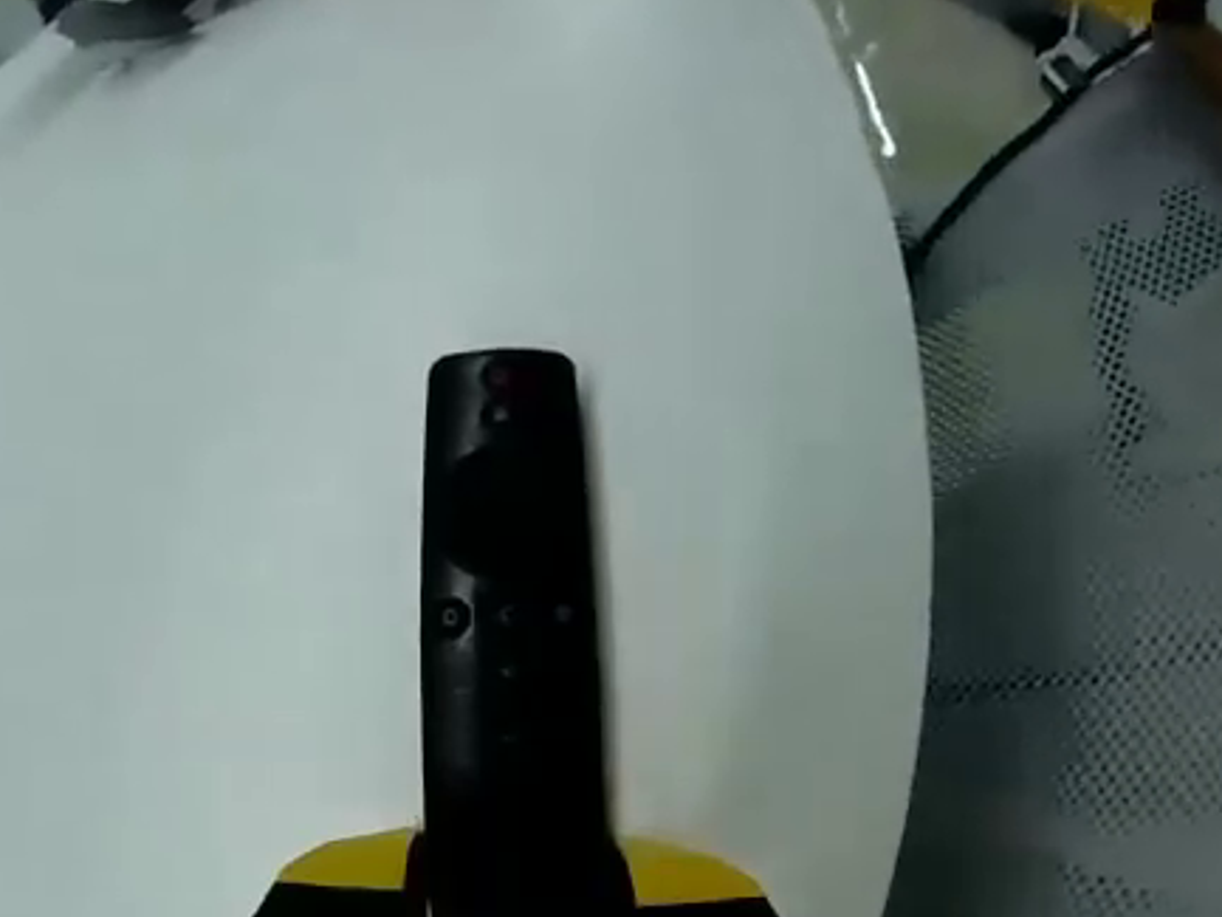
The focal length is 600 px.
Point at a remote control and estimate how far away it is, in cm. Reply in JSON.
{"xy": [509, 661], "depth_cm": 11.4}
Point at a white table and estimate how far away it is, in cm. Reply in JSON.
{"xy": [105, 520], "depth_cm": 15.6}
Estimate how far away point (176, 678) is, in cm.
14.1
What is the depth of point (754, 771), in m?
0.130
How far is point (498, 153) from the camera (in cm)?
19.4
